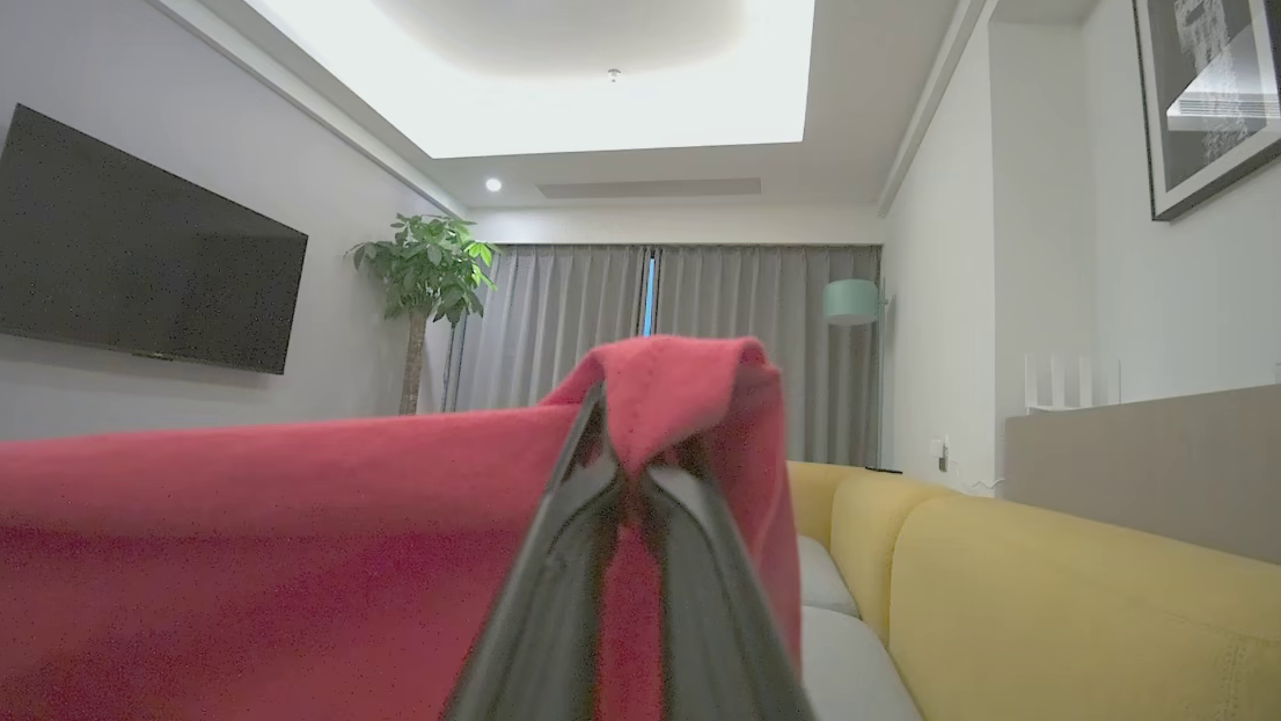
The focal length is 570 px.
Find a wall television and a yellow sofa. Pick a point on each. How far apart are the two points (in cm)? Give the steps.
Wall television: pixel (127, 248), depth ≈ 202.6 cm
Yellow sofa: pixel (1044, 581), depth ≈ 67.2 cm
Gap across the image ≈ 239.5 cm
Depth gap = 202.6 − 67.2 = 135.4 cm
Distance = √(gap across the image² + depth gap²) = √(239.5² + 135.4²) = 275.1 cm
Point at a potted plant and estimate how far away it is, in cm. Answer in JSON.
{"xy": [424, 270], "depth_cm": 332.2}
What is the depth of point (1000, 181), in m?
1.69
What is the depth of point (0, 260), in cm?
167.1
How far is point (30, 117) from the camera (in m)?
1.74
